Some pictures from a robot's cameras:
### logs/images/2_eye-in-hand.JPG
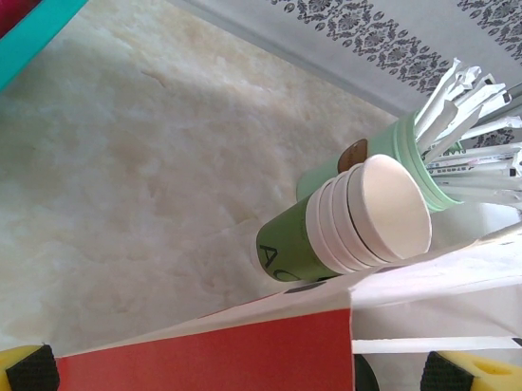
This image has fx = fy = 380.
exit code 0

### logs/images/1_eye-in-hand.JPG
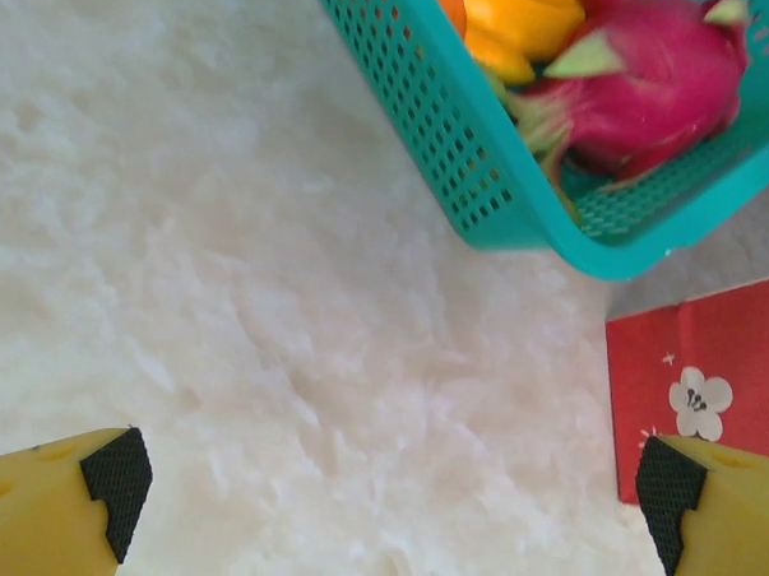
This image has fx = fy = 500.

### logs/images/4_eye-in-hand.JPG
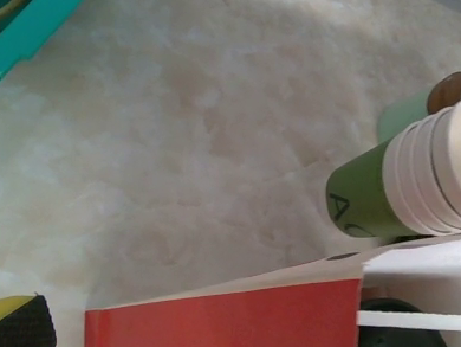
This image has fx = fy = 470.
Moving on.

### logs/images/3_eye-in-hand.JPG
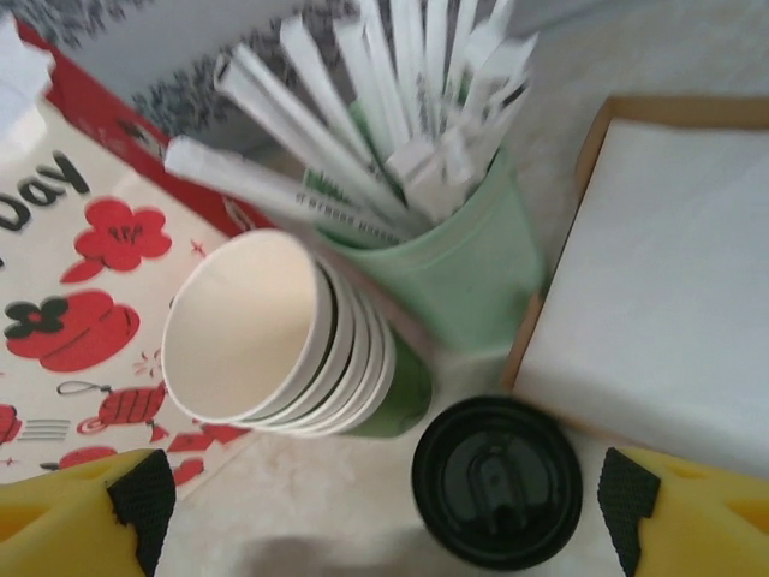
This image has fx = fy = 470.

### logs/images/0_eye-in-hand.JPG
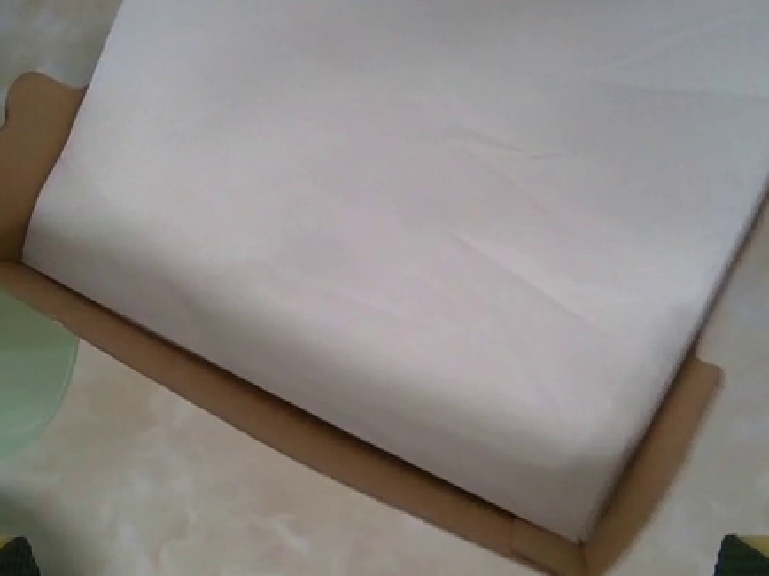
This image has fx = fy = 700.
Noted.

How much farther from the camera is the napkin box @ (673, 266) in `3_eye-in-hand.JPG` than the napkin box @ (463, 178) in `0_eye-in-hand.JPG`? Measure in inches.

3 inches.

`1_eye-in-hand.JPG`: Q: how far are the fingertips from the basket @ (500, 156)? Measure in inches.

5 inches.

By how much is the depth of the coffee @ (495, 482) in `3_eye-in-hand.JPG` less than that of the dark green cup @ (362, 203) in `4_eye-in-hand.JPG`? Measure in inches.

3 inches.

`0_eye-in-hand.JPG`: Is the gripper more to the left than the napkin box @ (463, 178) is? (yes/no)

Yes.

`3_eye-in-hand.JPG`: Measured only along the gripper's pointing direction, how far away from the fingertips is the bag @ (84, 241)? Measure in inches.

5 inches.

